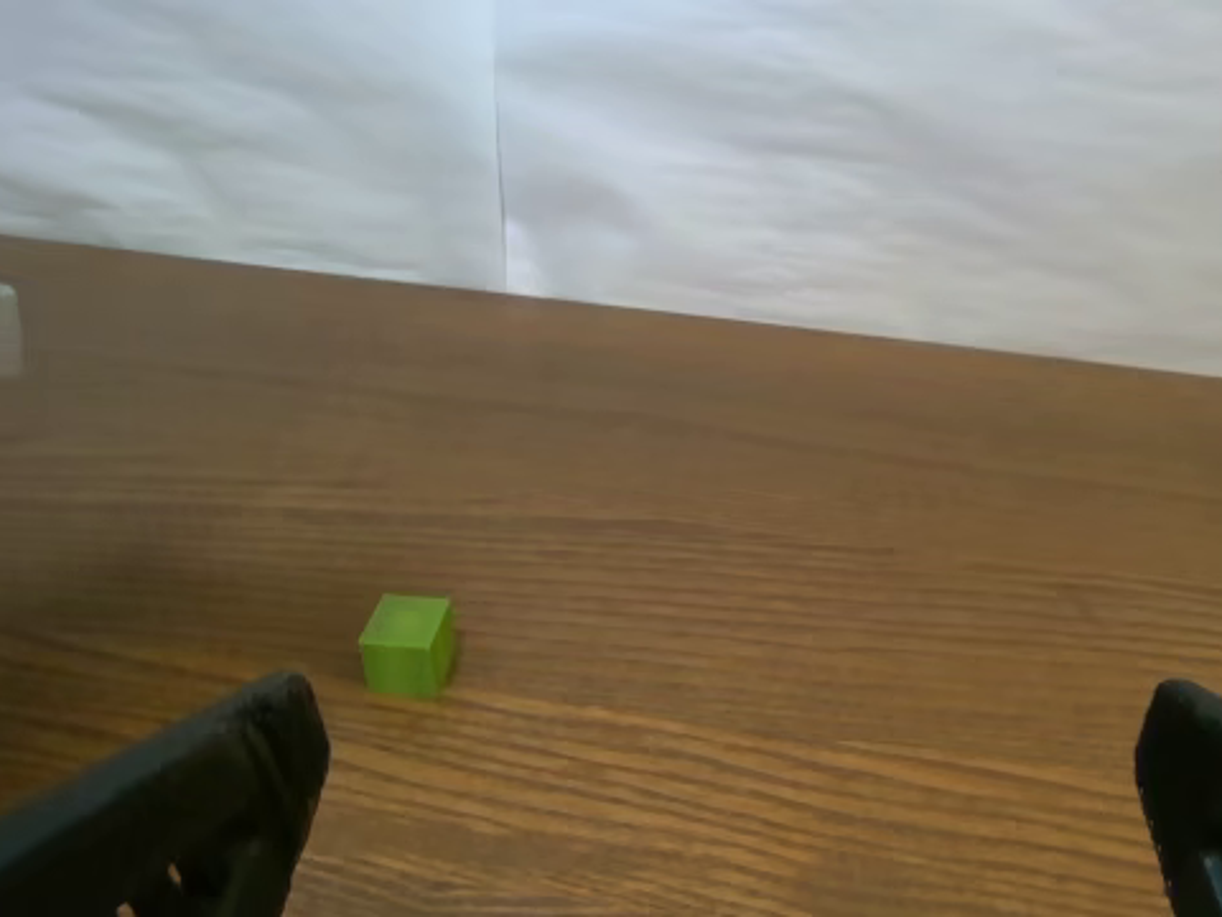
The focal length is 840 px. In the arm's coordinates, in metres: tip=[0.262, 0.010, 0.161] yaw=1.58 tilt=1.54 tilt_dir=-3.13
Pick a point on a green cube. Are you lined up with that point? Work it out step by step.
Green cube: at (406, 640)
Where the gripper would land if lowered straight down: below the picture
Error right in the picture: about -0.112 m
Error up in the picture: about 0.160 m
Picture right, in the arm's axes = (cos(yaw), sin(yaw)) = (cos(1.58), sin(1.58)) = (-0.009, 1.000)
Picture up, in the arm's axes = (-sin(yaw), cos(yaw)) = (-1.000, -0.009)
Move = error right * picture right + error up * picture up = -0.112 * (-0.009, 1.000) + 0.160 * (-1.000, -0.009) = (-0.159, -0.113) m
New position = tip + move = (0.262, 0.010) + (-0.159, -0.113) = (0.103, -0.103) m
Length of the move = sqrt((-0.159)^2 + (-0.113)^2) = 0.195 m
Lined up (within 0.02 m)? 0.195 >= 0.02, so no
